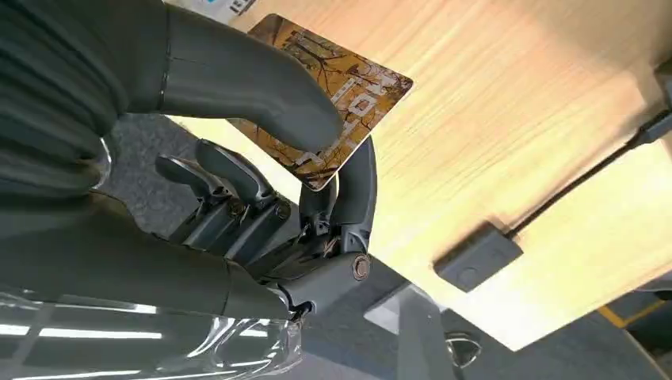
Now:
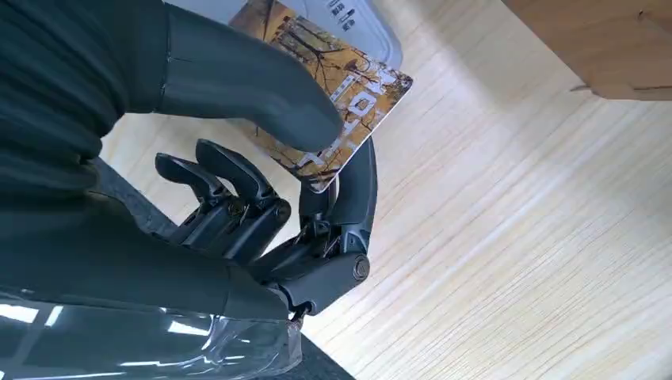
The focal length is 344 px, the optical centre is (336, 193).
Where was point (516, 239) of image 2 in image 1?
[437, 70]
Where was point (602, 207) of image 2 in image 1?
[519, 34]
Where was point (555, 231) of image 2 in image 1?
[474, 61]
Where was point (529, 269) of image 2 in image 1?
[449, 100]
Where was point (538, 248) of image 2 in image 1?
[457, 79]
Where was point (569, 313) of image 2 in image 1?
[482, 139]
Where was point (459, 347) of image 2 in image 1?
[387, 173]
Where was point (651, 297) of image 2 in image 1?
[552, 121]
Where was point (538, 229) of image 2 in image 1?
[458, 59]
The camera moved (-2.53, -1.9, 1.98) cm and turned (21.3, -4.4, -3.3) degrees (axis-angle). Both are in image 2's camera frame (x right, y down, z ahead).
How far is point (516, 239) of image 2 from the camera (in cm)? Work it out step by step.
Match in image 1: (437, 70)
Lens distortion: small
Without the rotation = (437, 70) rotated by (-21.3, 4.4, 3.3) degrees = (463, 208)
Parallax in x = 463 - 516 = -53 px
Pixels from centre = 463 - 336 = 127 px
Depth = (focal length * move right - pixels from centre * move ahead) / parallax = (344 * (-2.53) - 127 * 1.98) / (-53) = (-870.32 - 251.46) / (-53) = -1121.78 / (-53) = 21.2 cm
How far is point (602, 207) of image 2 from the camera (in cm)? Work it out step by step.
Match in image 1: (519, 34)
Lens distortion: small
Without the rotation = (519, 34) rotated by (-21.3, 4.4, 3.3) degrees = (541, 179)
Parallax in x = 541 - 602 = -61 px
Pixels from centre = 541 - 336 = 205 px
Depth = (focal length * move right - pixels from centre * move ahead) / parallax = (344 * (-2.53) - 205 * 1.98) / (-61) = (-870.32 - 405.9) / (-61) = -1276.22 / (-61) = 20.9 cm
